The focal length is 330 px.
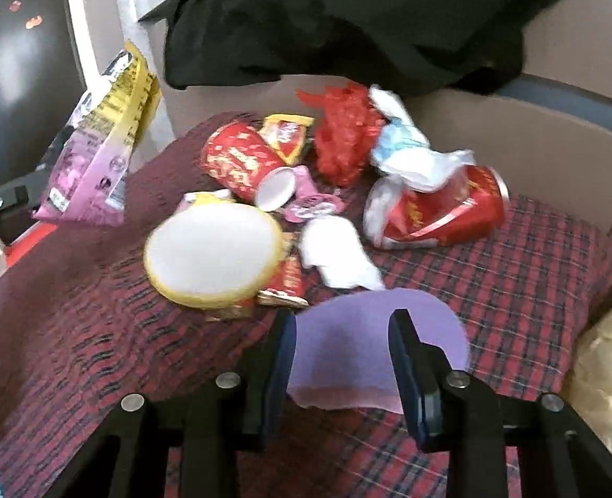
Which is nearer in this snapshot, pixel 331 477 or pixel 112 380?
pixel 331 477

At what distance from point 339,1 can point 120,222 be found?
259mm

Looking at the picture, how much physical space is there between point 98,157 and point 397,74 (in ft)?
0.772

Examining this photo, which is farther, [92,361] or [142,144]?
[142,144]

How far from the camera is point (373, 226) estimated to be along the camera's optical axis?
0.229m

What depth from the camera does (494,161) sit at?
0.271 m

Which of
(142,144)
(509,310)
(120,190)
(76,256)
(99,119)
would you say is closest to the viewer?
(99,119)

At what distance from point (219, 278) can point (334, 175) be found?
0.153 metres

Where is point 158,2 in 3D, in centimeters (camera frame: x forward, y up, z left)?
(47.6, 49.8, 32.6)

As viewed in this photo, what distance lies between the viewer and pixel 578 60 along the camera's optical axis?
0.154 meters

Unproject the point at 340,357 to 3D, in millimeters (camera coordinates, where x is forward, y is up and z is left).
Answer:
(156, -54, -16)

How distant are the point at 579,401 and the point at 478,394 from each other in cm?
16.5

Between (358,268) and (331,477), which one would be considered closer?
(331,477)

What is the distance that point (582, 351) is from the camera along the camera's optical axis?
0.526 ft

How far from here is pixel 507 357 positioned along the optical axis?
16.2 centimetres

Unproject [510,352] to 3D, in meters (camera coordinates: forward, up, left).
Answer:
(0.164, -0.066, -0.124)

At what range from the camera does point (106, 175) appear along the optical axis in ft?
0.458

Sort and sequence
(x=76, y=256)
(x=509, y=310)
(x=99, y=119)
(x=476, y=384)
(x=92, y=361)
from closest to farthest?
(x=476, y=384), (x=99, y=119), (x=509, y=310), (x=92, y=361), (x=76, y=256)

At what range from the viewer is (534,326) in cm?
17.1

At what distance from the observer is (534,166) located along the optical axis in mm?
241

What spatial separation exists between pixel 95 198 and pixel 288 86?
349 millimetres

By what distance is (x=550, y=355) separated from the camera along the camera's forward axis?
15.3cm

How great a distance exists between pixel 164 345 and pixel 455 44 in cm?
31.3
